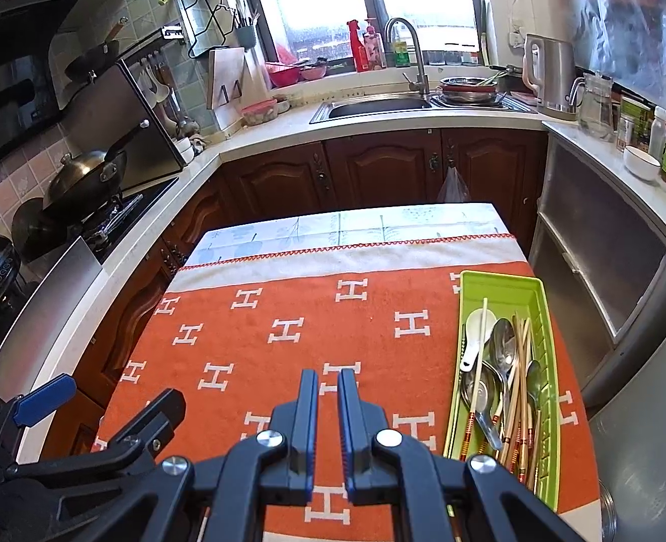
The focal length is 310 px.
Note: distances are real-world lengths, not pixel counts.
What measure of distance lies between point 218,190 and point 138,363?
2.194 ft

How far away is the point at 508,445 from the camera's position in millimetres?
223

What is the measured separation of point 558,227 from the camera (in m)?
0.770

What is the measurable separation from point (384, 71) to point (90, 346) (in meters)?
1.438

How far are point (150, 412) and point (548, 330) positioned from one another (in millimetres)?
376

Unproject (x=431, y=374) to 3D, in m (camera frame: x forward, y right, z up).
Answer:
(0.330, 0.115, -0.118)

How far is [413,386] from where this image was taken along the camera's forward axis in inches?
12.75

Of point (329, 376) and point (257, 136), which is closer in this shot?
point (329, 376)

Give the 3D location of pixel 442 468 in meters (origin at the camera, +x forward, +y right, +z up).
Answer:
(0.067, 0.030, -0.053)

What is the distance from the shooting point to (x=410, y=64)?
114.1 cm

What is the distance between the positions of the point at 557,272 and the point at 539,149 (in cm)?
40.8

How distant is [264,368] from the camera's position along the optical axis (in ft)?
1.250

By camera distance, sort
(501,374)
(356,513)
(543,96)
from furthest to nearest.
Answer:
(543,96)
(501,374)
(356,513)

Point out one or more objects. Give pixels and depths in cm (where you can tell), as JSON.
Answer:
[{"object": "white ceramic spoon", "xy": [476, 333], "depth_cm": 33.9}, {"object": "orange towel", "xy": [304, 348], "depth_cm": 39.3}, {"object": "green utensil tray", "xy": [545, 318], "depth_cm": 30.3}, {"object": "steel cabinet", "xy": [627, 252]}]

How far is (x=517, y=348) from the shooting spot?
299mm

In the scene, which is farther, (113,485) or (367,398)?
(367,398)

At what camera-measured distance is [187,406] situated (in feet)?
1.150

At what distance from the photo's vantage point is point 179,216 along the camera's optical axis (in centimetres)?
73.2
